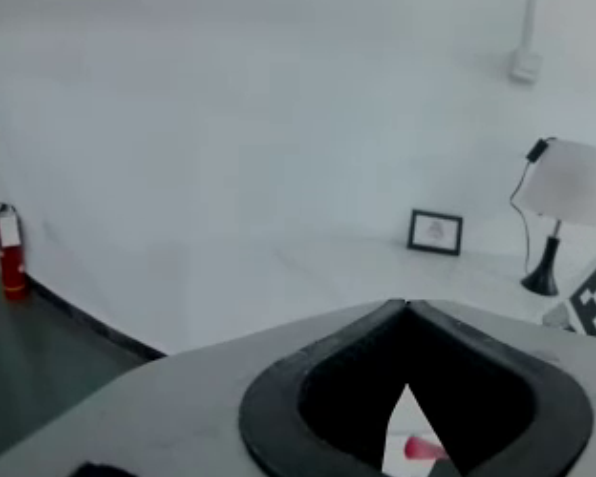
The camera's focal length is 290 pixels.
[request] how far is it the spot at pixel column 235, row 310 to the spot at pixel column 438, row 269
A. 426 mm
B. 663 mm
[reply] B. 663 mm
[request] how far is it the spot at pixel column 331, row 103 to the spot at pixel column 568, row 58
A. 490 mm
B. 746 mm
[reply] B. 746 mm
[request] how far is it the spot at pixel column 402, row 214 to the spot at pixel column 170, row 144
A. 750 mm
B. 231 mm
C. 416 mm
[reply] A. 750 mm
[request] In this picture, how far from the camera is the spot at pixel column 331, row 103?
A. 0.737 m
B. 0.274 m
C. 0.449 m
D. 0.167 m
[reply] A. 0.737 m
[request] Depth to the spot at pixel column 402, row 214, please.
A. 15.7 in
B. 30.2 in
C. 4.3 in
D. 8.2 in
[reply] B. 30.2 in
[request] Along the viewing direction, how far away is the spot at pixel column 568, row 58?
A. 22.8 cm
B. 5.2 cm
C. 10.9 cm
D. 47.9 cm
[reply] D. 47.9 cm
